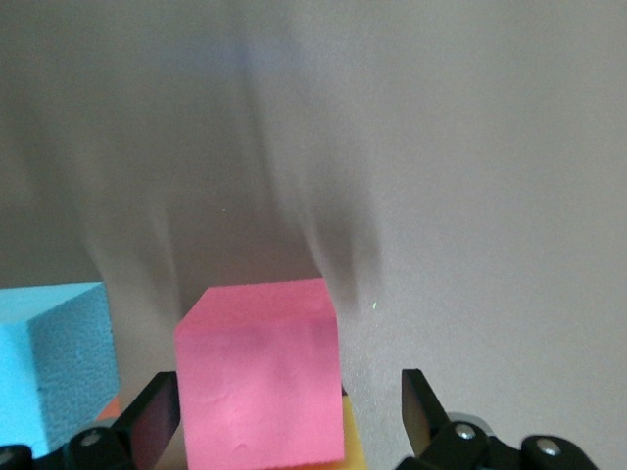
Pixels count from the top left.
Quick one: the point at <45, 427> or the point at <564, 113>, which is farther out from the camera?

the point at <564, 113>

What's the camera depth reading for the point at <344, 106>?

19 centimeters

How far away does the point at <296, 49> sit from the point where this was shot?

18 centimeters

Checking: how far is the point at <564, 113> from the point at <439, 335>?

13 centimeters

